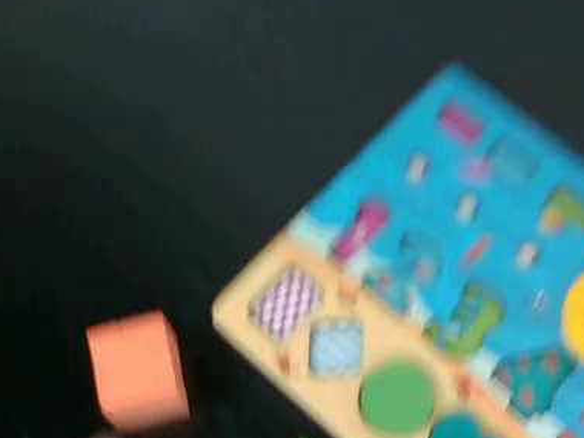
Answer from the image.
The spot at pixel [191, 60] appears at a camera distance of 54.1cm.
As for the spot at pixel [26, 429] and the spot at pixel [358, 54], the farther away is the spot at pixel [358, 54].
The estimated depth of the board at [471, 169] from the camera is 50.3cm.
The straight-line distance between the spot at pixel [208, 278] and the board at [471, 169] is 15.2cm.
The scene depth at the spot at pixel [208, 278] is 48.2cm.
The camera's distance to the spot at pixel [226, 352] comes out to 46.4cm.
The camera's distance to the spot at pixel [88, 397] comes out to 45.7cm.
